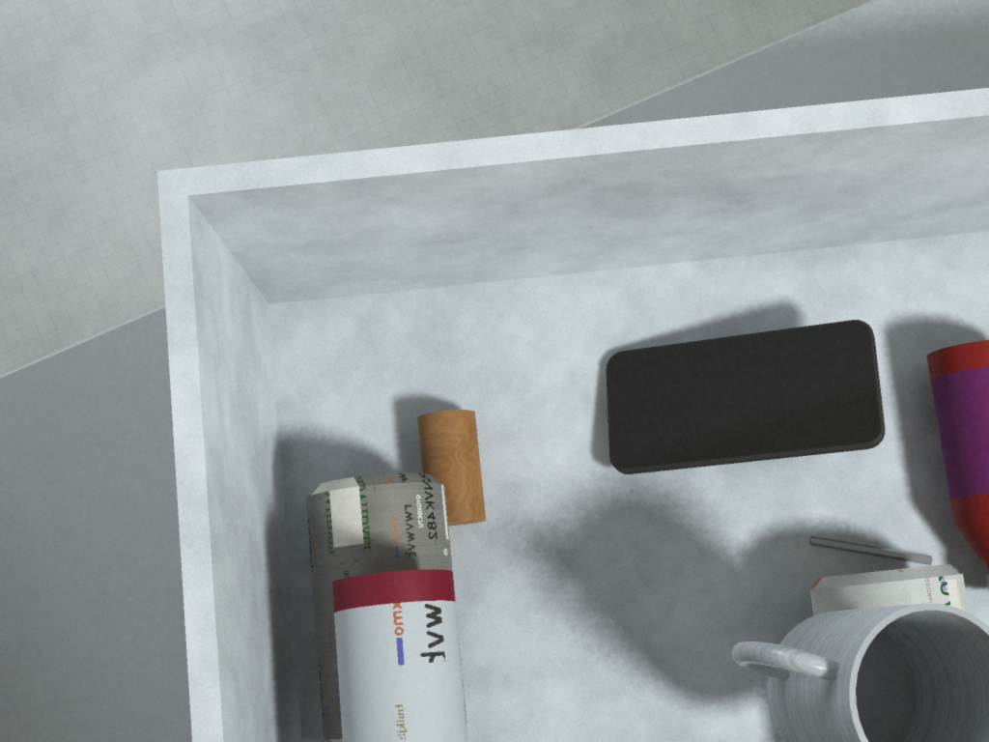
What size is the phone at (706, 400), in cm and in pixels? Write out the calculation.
True span ≈ 15.4 cm
Edges: (607, 412), (879, 382)
Apparent span = sqrt((879 - 607)^2 + (412 - 382)^2) = 274 px
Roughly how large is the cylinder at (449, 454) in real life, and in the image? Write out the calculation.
True span ≈ 6.5 cm
Edges: (445, 410), (457, 525)
Apparent span = sqrt((457 - 445)^2 + (525 - 410)^2) = 116 px
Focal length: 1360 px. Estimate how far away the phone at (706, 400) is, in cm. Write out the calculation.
Distance from the camera = focal length * true span / apparent span = 1360 * 15.4 / 274 = 76.4 cm
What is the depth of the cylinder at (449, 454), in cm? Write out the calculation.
Distance from the camera = focal length * true span / apparent span = 1360 * 6.5 / 116 = 76.2 cm
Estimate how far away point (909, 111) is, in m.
0.616
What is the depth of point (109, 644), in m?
0.792
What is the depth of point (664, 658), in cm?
78.6
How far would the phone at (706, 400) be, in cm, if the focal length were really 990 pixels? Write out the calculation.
Distance from the camera = focal length * true span / apparent span = 990 * 15.4 / 274 = 55.6 cm
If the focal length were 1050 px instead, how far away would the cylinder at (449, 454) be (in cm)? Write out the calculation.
Distance from the camera = focal length * true span / apparent span = 1050 * 6.5 / 116 = 58.8 cm
